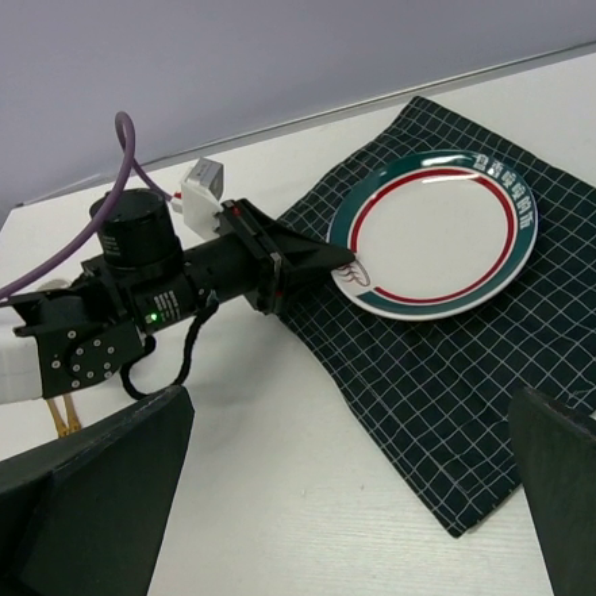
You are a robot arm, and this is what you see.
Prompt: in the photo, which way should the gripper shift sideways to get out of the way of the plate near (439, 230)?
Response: Left

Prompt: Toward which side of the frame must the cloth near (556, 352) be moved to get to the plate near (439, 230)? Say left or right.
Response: Left

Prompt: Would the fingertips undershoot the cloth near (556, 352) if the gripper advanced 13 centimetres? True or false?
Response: True

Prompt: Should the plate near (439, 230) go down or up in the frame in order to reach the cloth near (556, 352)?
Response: Down

